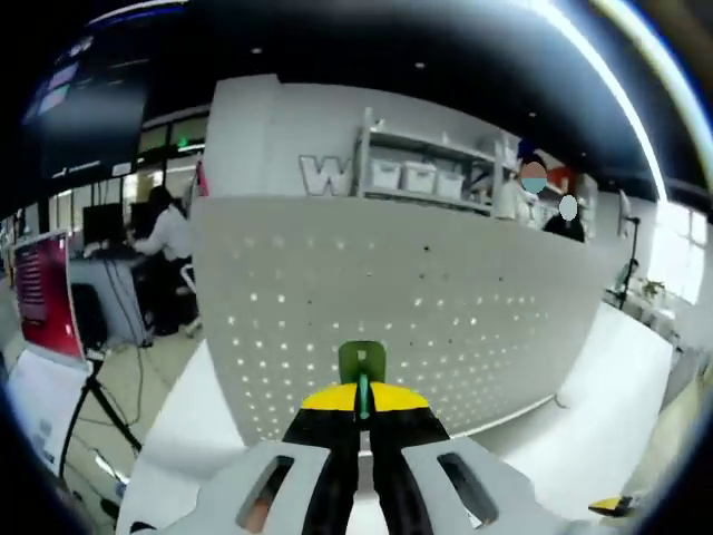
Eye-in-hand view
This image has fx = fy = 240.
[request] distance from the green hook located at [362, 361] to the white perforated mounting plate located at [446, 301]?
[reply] roughly 15.3 centimeters
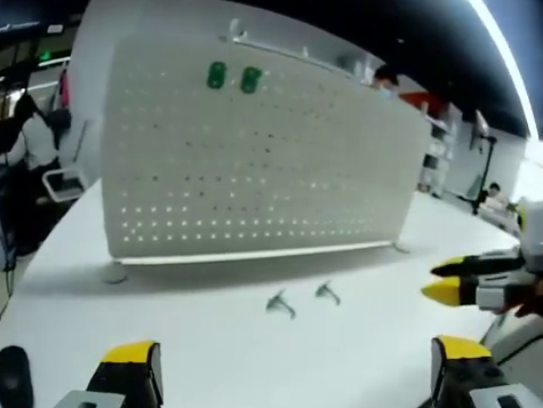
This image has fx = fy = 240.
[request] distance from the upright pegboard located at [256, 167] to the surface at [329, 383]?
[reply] roughly 33.7 centimeters
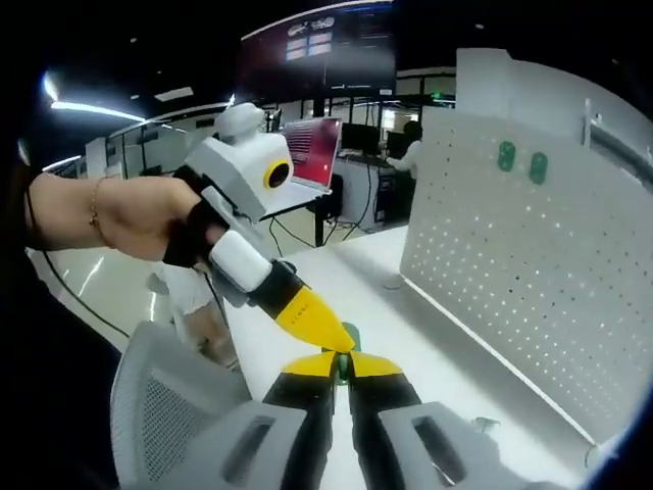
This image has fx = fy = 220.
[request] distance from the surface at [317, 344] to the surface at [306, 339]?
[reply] roughly 0.7 centimeters
